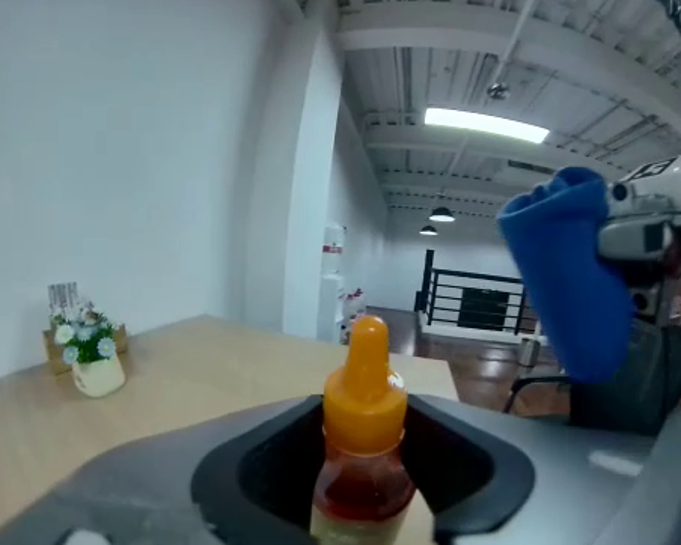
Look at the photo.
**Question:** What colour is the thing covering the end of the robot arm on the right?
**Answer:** It is blue.

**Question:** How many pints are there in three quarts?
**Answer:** Six pints

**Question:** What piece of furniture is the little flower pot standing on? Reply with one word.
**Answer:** Table

**Question:** Are the camera and the spot near (362, 456) less than 0.13m apart? (Y/N)
**Answer:** Y

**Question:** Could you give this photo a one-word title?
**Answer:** Gripped

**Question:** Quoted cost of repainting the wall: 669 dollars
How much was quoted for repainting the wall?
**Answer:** 669 dollars

